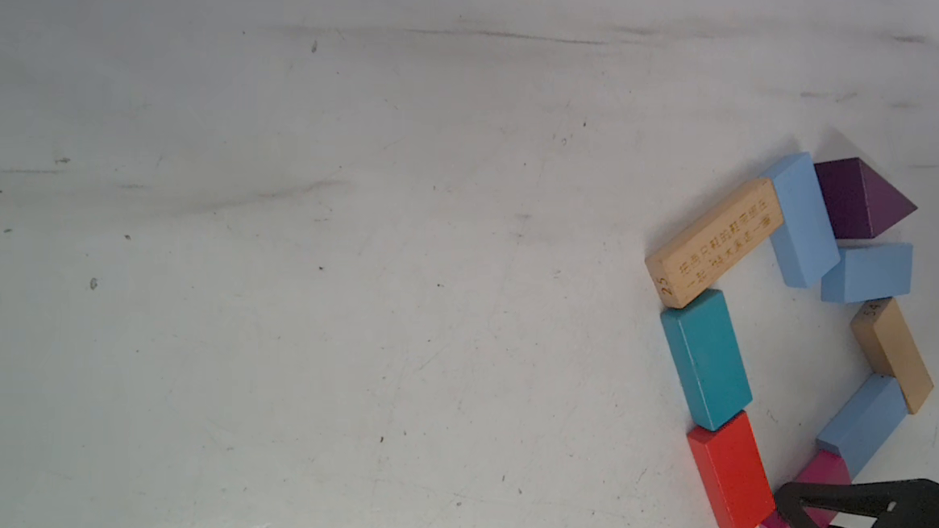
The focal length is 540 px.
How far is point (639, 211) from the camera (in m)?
0.254
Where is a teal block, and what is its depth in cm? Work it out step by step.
Pixel: (701, 338)
Edge pixels: (691, 302), (727, 421)
Apparent span = √((727 − 691)² + (421 − 302)²) = 124 px
Real span ≈ 6.2 cm
Distance = focal length × real span ÷ apparent span = 540 × 6.2 ÷ 124 = 27.0 cm
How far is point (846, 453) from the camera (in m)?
0.317
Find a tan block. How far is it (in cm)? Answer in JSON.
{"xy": [685, 267], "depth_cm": 25.2}
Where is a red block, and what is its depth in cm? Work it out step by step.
Pixel: (728, 459)
Edge pixels: (705, 487), (763, 468)
Apparent span = √((763 − 705)² + (487 − 468)²) = 61 px
Real span ≈ 3.4 cm
Distance = focal length × real span ÷ apparent span = 540 × 3.4 ÷ 61 = 30.1 cm
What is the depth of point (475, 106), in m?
0.214
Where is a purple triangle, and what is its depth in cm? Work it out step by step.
Pixel: (867, 206)
Edge pixels: (855, 158), (879, 233)
Apparent span = √((879 − 855)² + (233 − 158)²) = 79 px
Real span ≈ 3.9 cm
Distance = focal length × real span ÷ apparent span = 540 × 3.9 ÷ 79 = 26.7 cm
